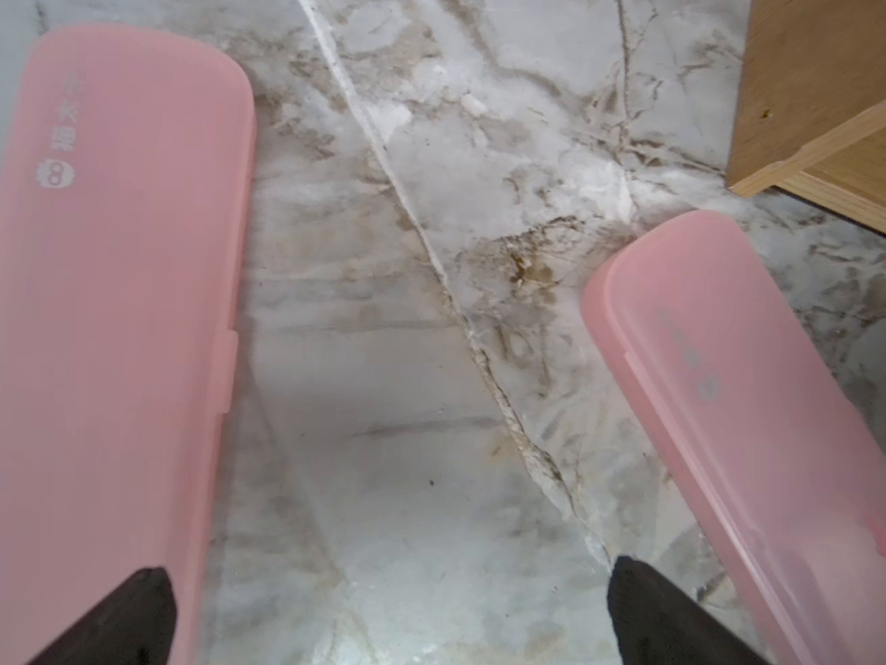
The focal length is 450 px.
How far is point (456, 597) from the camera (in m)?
0.161
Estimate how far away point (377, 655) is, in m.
0.154
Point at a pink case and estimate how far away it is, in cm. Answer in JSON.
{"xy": [771, 453], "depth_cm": 16.8}
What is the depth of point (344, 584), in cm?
15.6
